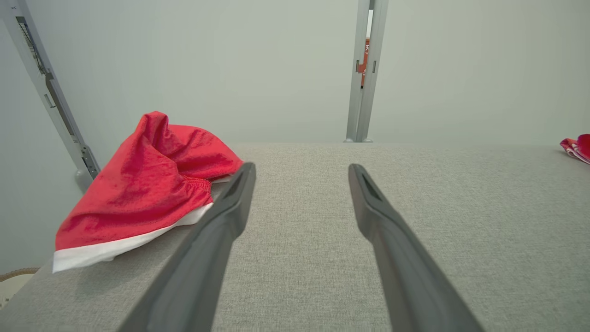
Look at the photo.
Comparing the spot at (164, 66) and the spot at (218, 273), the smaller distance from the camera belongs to the spot at (218, 273).
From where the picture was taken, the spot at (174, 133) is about 28.3 cm away.
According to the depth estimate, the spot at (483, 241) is 24.0 cm from the camera.
